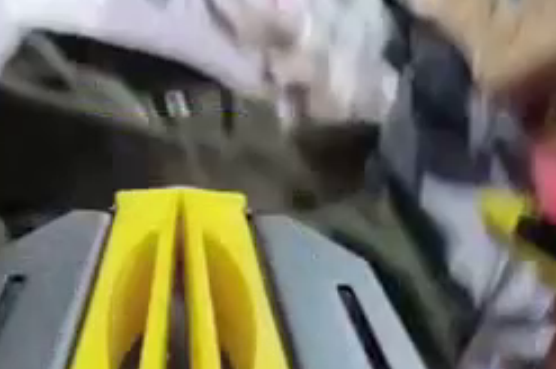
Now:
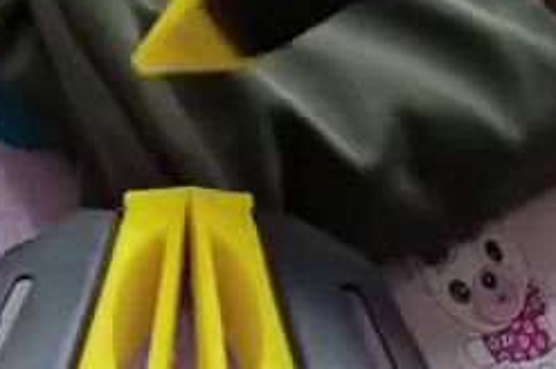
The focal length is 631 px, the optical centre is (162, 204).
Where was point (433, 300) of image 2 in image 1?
out of view
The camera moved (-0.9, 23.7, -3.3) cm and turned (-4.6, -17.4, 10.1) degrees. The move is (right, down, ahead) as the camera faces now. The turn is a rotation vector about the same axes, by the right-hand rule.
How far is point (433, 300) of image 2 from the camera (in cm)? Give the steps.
Match in image 1: out of view, so can't triangulate
Depth by eye ≈ 35.0 cm
